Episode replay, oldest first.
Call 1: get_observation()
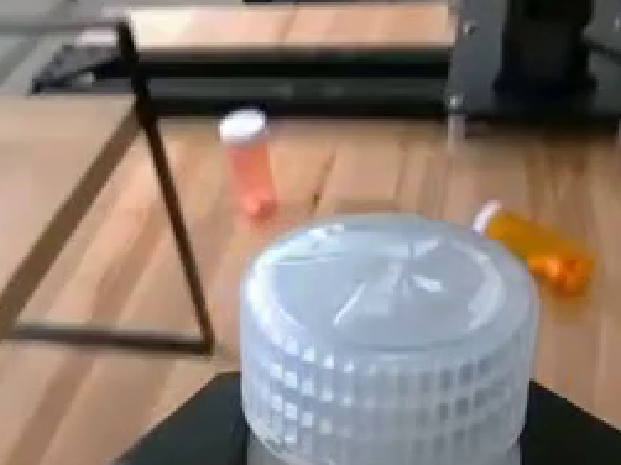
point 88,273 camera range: 48.0 centimeters
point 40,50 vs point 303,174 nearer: Point 303,174
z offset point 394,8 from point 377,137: 14.3 centimeters
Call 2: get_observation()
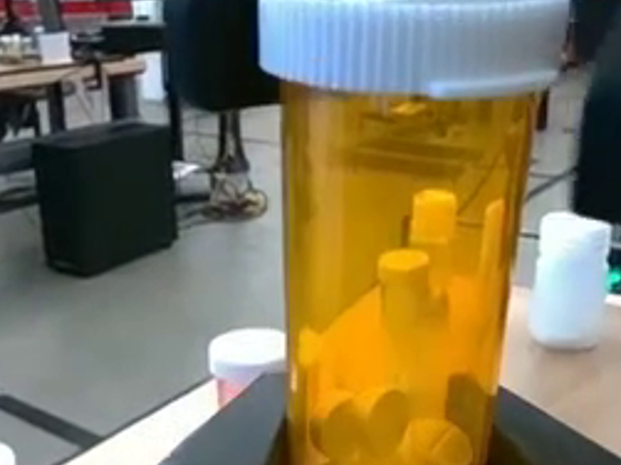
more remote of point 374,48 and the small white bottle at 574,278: The small white bottle at 574,278
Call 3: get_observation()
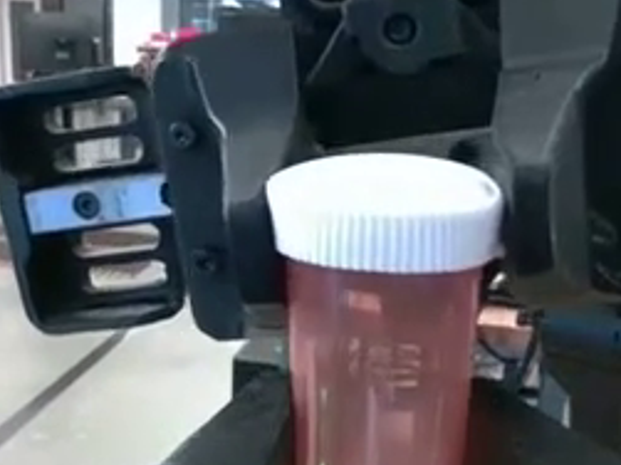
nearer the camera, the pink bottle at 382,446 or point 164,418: The pink bottle at 382,446
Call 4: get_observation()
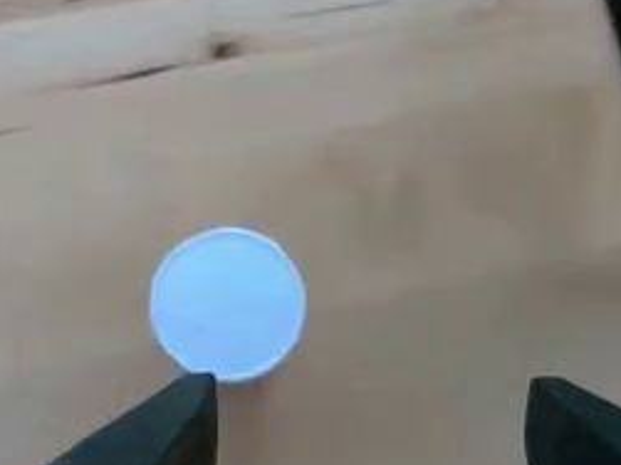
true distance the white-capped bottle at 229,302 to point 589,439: 7.2 centimeters
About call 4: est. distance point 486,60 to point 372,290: 7.2 centimeters
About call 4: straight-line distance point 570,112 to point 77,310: 14.2 centimeters
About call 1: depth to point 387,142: 54.6 centimeters
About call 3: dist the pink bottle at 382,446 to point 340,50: 10.4 centimeters
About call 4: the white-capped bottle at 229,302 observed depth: 14.1 centimeters
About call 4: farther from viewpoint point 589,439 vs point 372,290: Point 372,290
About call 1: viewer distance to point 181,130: 59.5 centimeters
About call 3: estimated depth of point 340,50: 17.5 centimeters
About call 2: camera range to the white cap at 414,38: 6.7 centimeters
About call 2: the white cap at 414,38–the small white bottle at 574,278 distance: 33.2 centimeters
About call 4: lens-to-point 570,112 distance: 22.2 centimeters
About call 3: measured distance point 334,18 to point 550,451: 12.3 centimeters
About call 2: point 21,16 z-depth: 366.8 centimeters
